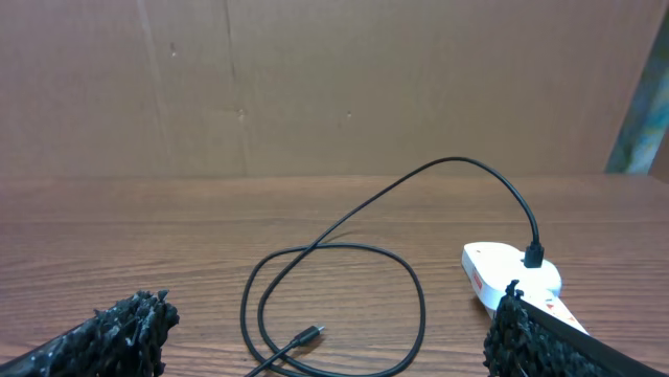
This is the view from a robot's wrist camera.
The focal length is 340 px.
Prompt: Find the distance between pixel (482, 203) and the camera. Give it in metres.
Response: About 0.528 metres.

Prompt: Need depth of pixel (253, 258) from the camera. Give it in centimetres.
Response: About 41.8 centimetres.

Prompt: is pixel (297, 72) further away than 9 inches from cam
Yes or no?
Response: Yes.

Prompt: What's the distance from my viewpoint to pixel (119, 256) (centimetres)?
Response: About 42.7 centimetres.

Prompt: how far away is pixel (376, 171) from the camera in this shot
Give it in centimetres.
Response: About 63.6 centimetres.

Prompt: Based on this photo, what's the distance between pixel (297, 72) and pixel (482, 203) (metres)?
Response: About 0.367 metres.

